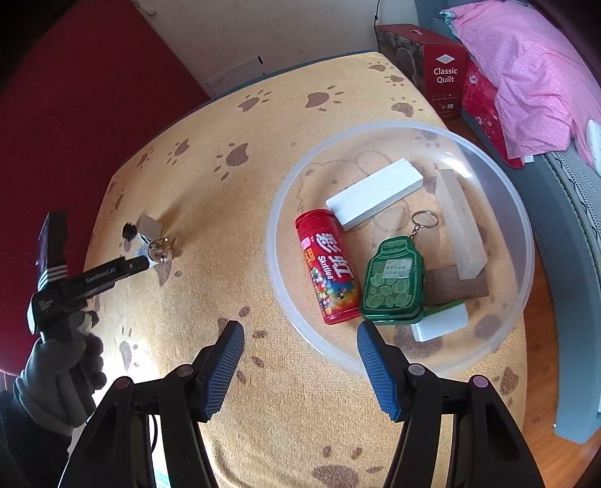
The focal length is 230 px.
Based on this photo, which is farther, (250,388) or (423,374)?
(250,388)

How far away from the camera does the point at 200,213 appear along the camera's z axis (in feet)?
0.898

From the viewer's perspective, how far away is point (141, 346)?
0.250 m

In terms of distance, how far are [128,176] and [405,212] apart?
60.1cm

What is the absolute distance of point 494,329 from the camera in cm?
13.6

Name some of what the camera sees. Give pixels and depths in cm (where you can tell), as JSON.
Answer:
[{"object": "green tin", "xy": [394, 278], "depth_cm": 14.7}, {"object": "clear bowl", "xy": [286, 285]}]

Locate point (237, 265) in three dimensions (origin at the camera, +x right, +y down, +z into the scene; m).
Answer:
(-0.066, 0.001, 0.231)

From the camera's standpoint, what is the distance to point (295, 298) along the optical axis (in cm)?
17.4

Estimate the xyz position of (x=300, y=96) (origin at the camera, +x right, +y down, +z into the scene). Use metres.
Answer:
(-0.002, -0.261, 0.291)

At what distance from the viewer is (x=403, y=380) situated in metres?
0.067

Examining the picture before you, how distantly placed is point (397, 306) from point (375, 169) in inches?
5.77

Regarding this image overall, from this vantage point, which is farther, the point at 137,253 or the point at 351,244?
the point at 137,253

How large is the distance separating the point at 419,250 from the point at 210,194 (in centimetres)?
25.3

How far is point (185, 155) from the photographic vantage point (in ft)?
1.107

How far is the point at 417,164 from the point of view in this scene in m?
0.200

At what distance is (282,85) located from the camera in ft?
1.046

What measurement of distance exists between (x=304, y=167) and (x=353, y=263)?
0.099 metres

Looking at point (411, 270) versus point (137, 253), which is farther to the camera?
point (137, 253)
